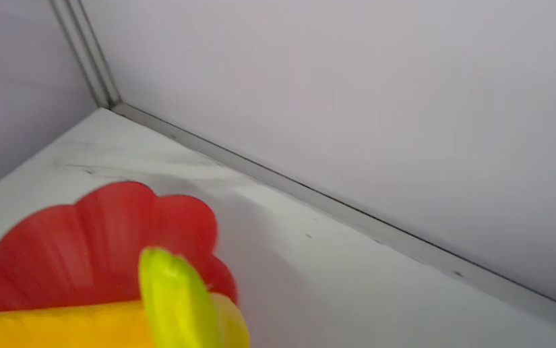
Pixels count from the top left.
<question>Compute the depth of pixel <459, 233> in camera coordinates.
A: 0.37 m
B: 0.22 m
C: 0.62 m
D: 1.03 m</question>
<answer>A</answer>
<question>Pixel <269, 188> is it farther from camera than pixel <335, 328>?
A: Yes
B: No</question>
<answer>A</answer>
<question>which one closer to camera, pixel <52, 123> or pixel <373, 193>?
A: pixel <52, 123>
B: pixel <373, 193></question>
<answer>B</answer>
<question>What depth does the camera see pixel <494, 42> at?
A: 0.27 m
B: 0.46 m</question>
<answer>A</answer>
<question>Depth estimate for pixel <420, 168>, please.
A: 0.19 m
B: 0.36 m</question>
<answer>B</answer>
